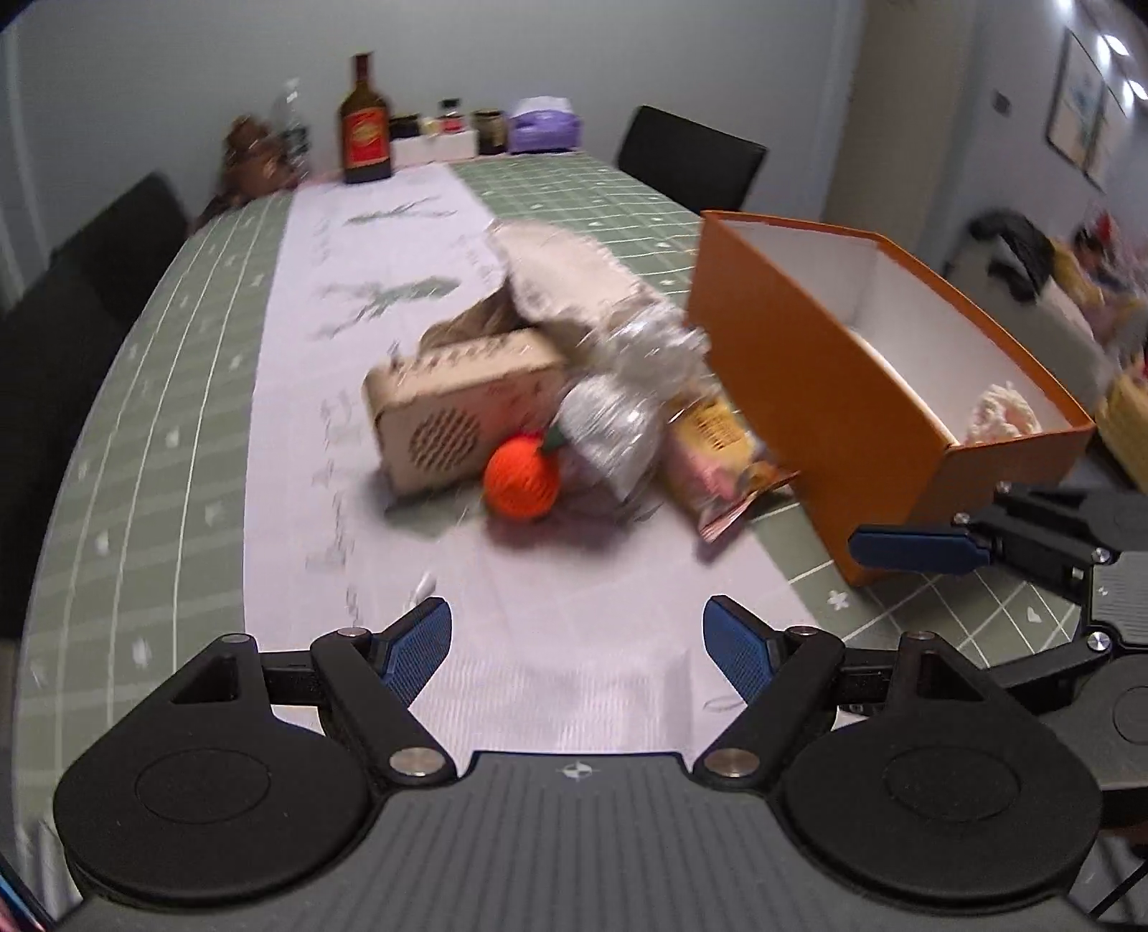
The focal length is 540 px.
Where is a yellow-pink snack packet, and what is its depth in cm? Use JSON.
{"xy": [725, 459], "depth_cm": 30.4}
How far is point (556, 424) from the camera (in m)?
0.268
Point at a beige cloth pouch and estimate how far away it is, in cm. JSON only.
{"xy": [567, 273], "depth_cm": 35.7}
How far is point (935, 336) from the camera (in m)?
0.398
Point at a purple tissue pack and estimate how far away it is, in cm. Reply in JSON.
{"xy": [544, 126], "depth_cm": 92.0}
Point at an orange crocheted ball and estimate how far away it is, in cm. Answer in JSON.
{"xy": [521, 479], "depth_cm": 27.3}
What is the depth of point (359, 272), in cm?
52.5
